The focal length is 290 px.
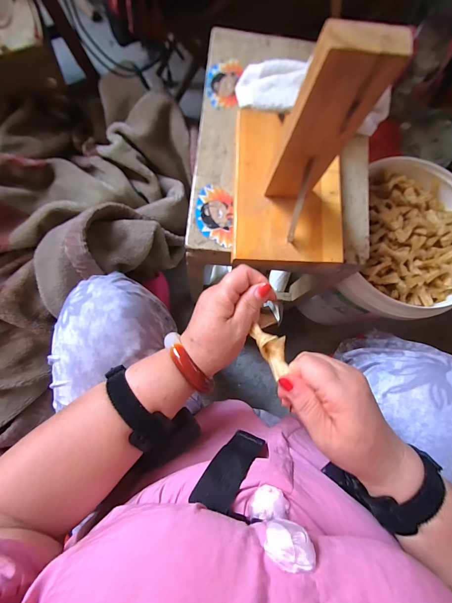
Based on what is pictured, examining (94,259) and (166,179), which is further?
(166,179)

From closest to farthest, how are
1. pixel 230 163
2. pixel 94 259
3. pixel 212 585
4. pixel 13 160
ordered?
pixel 212 585 < pixel 230 163 < pixel 94 259 < pixel 13 160

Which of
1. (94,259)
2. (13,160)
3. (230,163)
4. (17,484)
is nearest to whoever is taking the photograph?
(17,484)

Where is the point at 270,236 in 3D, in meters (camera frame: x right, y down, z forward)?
(0.055, -0.081, 0.361)

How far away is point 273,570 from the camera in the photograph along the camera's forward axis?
0.565 ft

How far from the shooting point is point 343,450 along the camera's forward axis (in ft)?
0.729

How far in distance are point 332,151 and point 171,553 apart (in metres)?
0.344

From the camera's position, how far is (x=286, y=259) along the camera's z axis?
0.359 meters

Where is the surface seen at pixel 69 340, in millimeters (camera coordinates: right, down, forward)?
(-162, 41, 298)

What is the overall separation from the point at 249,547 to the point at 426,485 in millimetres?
155

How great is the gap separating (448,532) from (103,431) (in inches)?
11.14

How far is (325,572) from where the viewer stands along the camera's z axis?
174 millimetres

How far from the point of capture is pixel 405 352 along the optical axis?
15.81 inches

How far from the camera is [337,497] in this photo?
0.258 meters

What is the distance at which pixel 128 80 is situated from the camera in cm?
68.5

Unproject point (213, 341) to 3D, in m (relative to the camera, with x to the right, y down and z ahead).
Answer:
(-0.011, 0.037, 0.267)

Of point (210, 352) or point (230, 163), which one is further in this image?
point (230, 163)

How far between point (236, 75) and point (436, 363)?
1.576ft

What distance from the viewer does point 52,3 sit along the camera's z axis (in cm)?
62.9

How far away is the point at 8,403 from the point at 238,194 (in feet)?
2.029

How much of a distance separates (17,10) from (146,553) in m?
1.041

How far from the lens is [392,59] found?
7.56 inches

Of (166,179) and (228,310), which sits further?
(166,179)
